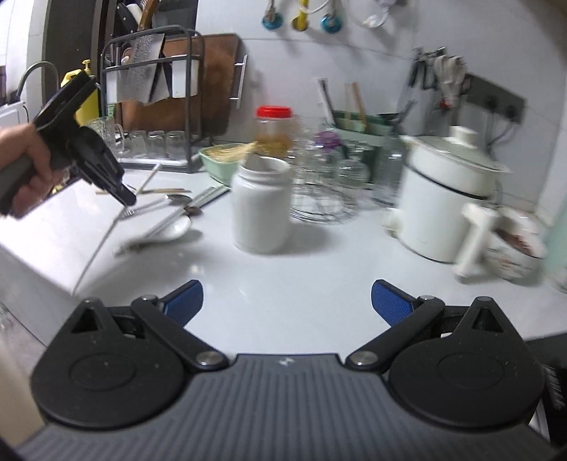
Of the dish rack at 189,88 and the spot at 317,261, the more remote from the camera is the dish rack at 189,88.
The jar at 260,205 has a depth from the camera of 33.0 cm.
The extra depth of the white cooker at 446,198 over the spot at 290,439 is 30.1 cm.
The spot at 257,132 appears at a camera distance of 62.6 cm.
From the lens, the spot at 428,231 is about 37.3 cm away.
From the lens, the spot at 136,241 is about 34.6 cm away.
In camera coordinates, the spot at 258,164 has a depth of 35.8 cm.
